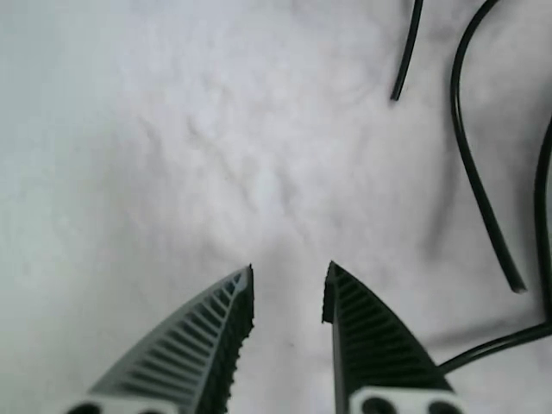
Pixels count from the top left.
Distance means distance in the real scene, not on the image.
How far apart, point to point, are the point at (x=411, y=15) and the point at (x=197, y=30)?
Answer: In the real scene, the point at (x=411, y=15) and the point at (x=197, y=30) are separated by 8.3 cm, point to point.
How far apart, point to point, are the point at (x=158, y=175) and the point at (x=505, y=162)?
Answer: In the real scene, the point at (x=158, y=175) and the point at (x=505, y=162) are separated by 12.8 cm, point to point.
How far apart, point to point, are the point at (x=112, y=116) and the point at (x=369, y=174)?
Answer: In the real scene, the point at (x=112, y=116) and the point at (x=369, y=174) are separated by 11.0 cm, point to point.
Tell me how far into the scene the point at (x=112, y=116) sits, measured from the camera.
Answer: Seen from the camera, the point at (x=112, y=116) lies at a depth of 16.8 cm.
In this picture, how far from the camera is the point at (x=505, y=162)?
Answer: Along the camera's viewing axis, the point at (x=505, y=162) is 13.2 cm out.
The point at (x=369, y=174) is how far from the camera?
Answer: The depth of the point at (x=369, y=174) is 14.2 cm.
